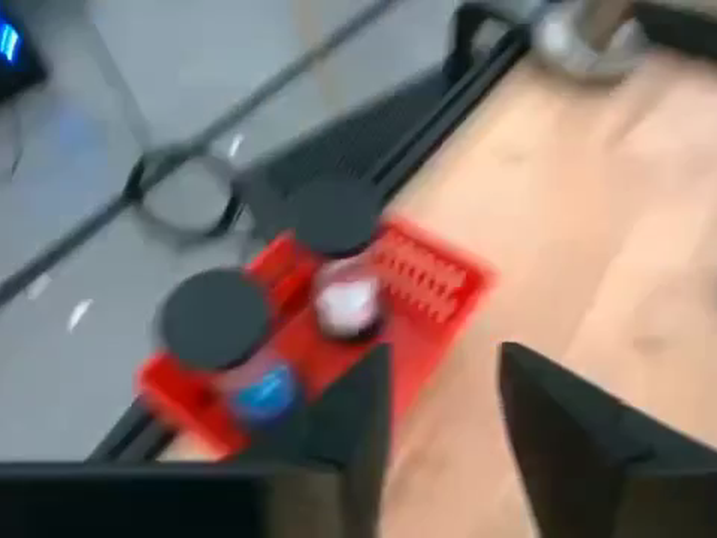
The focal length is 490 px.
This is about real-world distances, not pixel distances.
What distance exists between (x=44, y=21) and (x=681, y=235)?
2.59 meters

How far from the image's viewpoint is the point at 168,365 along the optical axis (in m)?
0.23

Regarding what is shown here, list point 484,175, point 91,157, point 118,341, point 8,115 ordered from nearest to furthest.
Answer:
point 484,175, point 118,341, point 91,157, point 8,115

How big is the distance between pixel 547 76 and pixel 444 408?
0.32 meters

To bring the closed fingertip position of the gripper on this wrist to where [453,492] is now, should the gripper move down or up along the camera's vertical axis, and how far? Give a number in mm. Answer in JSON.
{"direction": "down", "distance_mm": 91}

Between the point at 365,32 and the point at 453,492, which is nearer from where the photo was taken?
the point at 453,492

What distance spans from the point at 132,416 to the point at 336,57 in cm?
182.7

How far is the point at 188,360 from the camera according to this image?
0.579 feet

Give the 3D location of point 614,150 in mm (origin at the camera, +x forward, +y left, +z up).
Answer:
(362, -200, 93)

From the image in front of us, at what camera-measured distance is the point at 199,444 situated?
0.861 ft

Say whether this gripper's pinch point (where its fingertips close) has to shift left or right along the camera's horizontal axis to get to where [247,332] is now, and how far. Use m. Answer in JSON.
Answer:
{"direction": "left", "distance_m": 0.060}

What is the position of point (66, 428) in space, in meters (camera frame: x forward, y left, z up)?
(1.153, 0.665, -0.365)

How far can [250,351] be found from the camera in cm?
18.0

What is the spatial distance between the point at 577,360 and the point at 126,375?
118.4 cm

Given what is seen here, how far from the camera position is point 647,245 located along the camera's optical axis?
1.014 feet

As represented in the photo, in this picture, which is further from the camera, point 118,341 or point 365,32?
point 365,32

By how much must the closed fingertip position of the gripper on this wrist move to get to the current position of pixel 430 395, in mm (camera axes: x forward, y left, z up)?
(157, -21, -50)

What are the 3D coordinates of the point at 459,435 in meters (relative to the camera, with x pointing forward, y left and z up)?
(0.251, -0.054, -0.088)

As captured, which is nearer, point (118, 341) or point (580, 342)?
point (580, 342)

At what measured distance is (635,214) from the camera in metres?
0.33

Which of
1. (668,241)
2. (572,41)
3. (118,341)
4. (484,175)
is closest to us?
(668,241)

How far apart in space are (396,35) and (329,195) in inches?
75.72

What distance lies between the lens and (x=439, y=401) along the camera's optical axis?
0.26 m

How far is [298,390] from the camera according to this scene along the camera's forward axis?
26.4 centimetres

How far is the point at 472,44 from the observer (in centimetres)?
46.6

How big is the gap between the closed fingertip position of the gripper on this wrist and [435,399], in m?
0.17

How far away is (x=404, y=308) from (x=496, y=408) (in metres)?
0.08
